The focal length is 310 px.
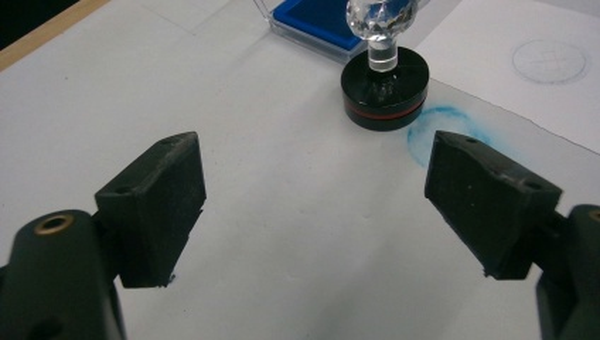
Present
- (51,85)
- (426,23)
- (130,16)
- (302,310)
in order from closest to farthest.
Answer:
(302,310) < (426,23) < (51,85) < (130,16)

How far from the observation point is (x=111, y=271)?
6.5cm

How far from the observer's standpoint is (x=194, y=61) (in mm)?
265

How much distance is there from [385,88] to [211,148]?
12.0cm

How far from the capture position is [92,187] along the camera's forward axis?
0.699ft

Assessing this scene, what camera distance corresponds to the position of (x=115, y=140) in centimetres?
23.2

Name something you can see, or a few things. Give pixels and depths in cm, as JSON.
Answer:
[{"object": "stamp", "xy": [385, 85], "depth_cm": 17.8}]

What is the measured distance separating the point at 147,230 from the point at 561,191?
9.5 cm

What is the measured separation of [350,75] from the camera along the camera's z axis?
190 mm

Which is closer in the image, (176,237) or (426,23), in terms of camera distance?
(176,237)

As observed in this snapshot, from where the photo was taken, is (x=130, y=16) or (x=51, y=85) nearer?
(x=51, y=85)

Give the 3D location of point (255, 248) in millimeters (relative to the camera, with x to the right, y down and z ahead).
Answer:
(-24, 44, 169)

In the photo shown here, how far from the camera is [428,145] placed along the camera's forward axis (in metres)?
0.182

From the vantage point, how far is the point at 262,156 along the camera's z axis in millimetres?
200

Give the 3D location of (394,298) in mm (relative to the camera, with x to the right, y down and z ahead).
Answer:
(45, 61, 145)

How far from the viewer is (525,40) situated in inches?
8.17

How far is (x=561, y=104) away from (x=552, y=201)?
0.503 ft

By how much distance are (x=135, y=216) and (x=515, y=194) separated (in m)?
0.088
